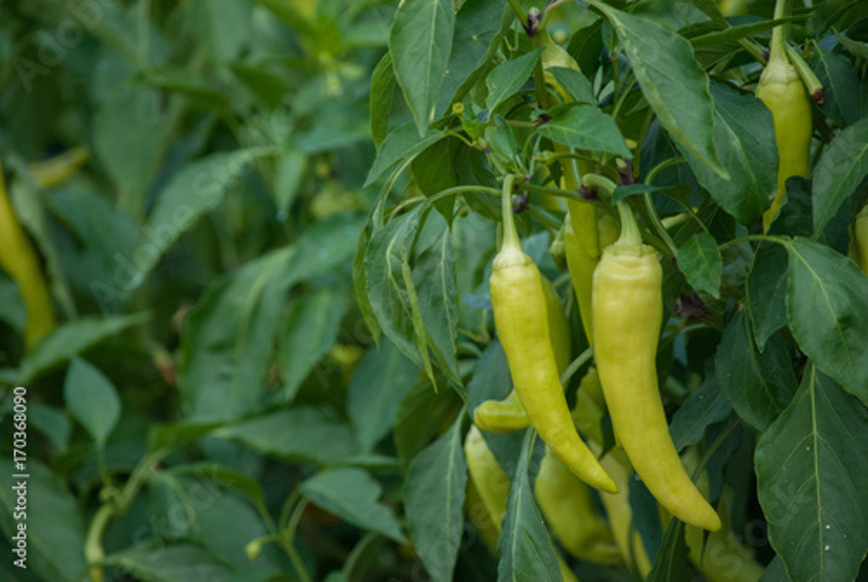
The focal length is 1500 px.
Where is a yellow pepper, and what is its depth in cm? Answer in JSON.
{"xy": [637, 372], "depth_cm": 72.3}
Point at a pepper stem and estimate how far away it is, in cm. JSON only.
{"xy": [507, 214], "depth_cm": 72.8}
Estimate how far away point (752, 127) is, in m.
0.73
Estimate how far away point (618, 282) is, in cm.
71.1
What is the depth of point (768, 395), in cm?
77.3
